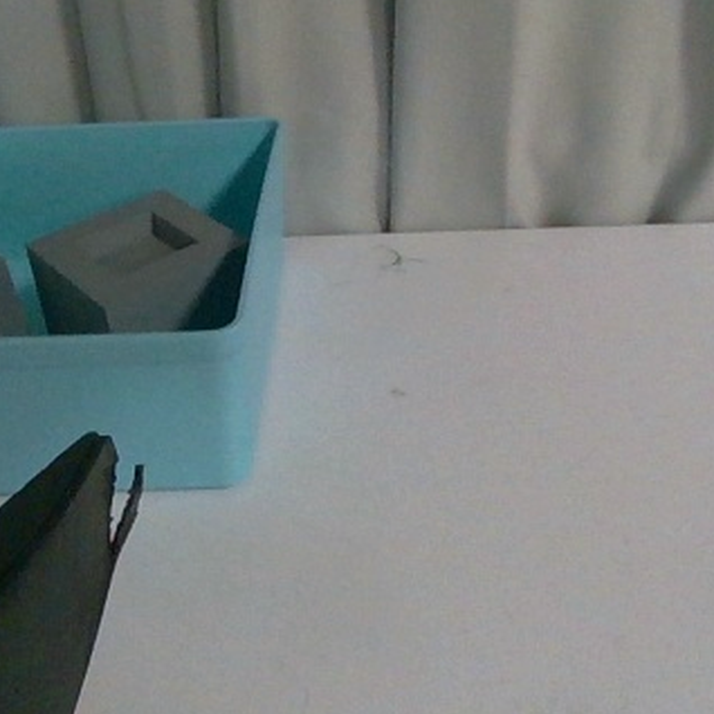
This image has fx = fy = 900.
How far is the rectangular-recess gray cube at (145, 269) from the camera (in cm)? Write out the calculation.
Real span ~ 12.0 cm
Endpoints: (42, 310), (235, 234)
Span in the image = sqrt((235 - 42)**2 + (310 - 234)**2) = 207 px
Depth = focal length * real span / span in the image = 900 * 12.0 / 207 = 52.2 cm
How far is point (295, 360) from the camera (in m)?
0.529
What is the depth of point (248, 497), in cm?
44.0
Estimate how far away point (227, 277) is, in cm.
48.1
